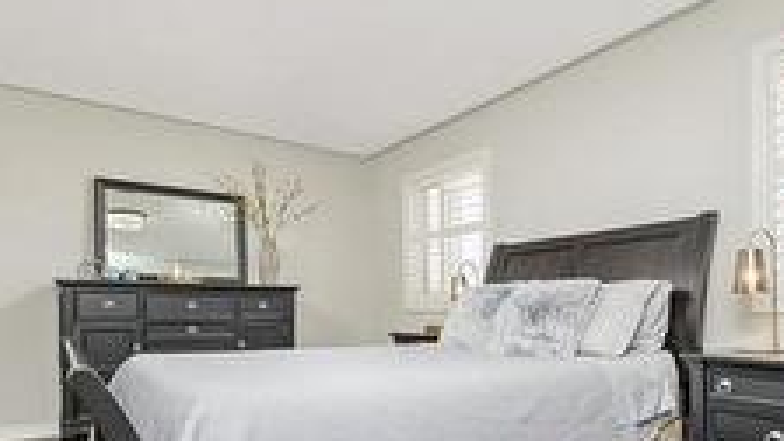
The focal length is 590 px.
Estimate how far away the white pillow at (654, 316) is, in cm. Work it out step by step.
Edges: (667, 280), (640, 352)
Physical size ≈ 37.5 cm
Size in the image = sqrt((667 - 640)^2 + (352 - 280)^2) = 77 px
Distance from the camera = focal length * physical size / size in the image = 590 * 37.5 / 77 = 287.3 cm
